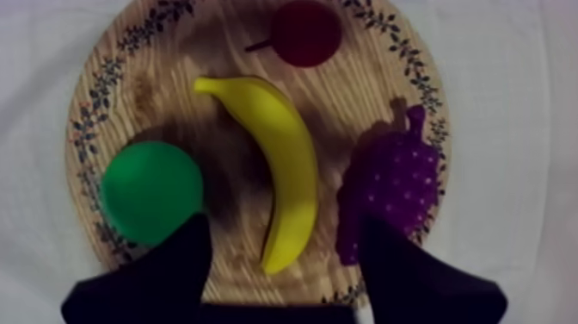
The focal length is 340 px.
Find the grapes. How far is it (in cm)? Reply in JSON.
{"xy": [397, 185], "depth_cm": 22.0}
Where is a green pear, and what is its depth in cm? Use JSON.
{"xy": [150, 190], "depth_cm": 17.4}
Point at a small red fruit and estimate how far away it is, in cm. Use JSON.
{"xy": [302, 32], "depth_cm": 20.1}
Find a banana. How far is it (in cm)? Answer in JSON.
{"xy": [276, 164], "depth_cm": 21.1}
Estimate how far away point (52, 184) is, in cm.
19.6
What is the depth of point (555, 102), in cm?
32.7
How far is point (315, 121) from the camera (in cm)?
24.7
